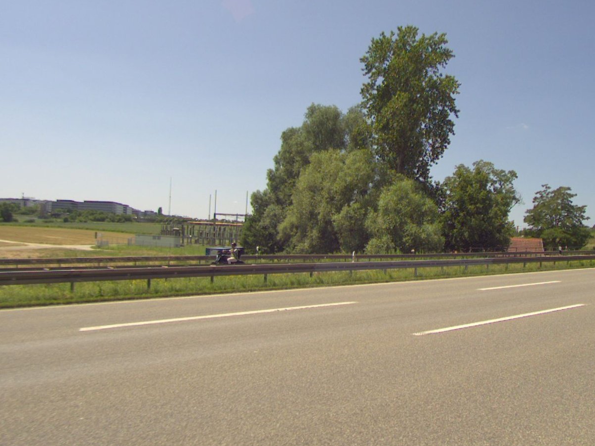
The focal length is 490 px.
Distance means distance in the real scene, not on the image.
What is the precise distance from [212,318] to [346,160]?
1940 inches

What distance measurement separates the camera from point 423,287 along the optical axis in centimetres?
1650

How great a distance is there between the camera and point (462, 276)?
70.2ft

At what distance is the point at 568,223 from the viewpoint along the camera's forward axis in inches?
2894

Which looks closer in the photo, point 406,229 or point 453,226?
point 406,229

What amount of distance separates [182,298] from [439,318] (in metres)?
6.93

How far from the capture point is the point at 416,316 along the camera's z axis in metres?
9.90

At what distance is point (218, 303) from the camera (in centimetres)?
1210

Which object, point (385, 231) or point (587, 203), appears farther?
point (587, 203)

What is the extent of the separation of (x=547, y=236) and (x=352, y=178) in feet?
133

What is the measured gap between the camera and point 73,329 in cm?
854

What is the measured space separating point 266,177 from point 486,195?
103ft

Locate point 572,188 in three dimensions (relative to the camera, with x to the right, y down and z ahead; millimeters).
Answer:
(43367, -5312, 75288)

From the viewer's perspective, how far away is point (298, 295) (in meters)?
14.1

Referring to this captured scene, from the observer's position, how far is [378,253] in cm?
4001

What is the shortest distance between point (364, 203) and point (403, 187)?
546cm

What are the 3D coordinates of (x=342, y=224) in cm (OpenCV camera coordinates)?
(525, 19, 5678)

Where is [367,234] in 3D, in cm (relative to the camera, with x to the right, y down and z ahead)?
(747, 114, 5223)

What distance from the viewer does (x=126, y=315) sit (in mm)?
10213

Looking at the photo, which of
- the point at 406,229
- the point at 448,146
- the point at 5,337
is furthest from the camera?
the point at 448,146

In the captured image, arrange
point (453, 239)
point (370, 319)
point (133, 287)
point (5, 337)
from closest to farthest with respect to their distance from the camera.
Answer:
point (5, 337) < point (370, 319) < point (133, 287) < point (453, 239)

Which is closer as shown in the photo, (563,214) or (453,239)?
(453,239)

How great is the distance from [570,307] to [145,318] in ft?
30.9
